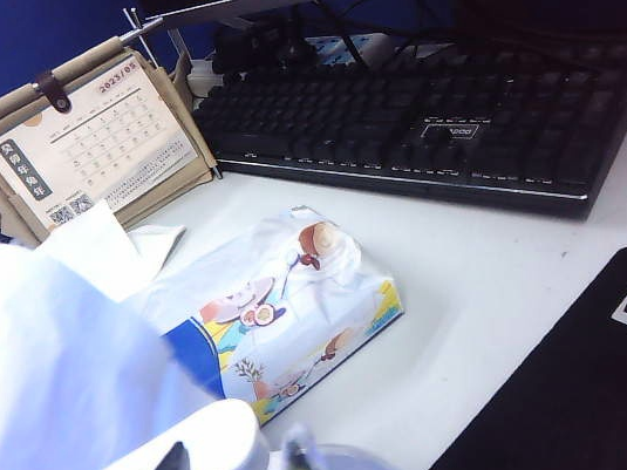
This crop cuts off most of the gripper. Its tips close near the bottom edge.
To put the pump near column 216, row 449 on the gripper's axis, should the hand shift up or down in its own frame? down
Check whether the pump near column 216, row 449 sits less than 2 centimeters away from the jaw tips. nope
